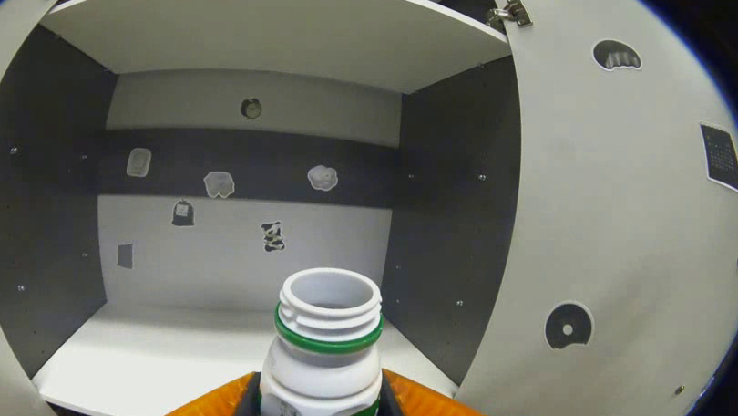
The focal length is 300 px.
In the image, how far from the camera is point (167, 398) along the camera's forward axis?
173mm

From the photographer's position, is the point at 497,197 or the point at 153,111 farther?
the point at 153,111

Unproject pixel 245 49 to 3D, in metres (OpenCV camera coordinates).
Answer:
(-0.152, -0.250, 0.315)

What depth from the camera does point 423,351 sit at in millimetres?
356

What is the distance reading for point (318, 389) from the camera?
0.243 ft

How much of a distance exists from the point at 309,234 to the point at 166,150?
27.2 cm

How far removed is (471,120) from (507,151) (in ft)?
0.264

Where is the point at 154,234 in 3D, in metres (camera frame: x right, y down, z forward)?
(-0.322, 0.037, 0.352)

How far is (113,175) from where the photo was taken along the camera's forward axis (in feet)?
1.034

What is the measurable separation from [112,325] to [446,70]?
2.047 feet

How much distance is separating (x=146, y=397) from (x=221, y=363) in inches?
4.42

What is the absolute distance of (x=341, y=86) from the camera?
17.71 inches

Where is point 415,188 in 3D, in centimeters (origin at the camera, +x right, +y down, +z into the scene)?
(7.2, -3.4, 43.8)

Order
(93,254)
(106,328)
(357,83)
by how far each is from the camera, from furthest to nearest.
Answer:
(357,83) → (93,254) → (106,328)

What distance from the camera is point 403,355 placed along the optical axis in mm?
354

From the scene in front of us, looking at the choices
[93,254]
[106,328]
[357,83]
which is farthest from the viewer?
[357,83]

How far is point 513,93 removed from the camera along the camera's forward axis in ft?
0.845

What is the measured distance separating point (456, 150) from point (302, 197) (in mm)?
241

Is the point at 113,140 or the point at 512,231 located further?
the point at 113,140

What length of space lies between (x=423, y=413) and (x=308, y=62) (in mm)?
447

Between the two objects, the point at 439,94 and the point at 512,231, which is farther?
the point at 439,94

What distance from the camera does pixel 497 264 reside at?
0.268m

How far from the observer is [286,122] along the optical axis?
42.2cm
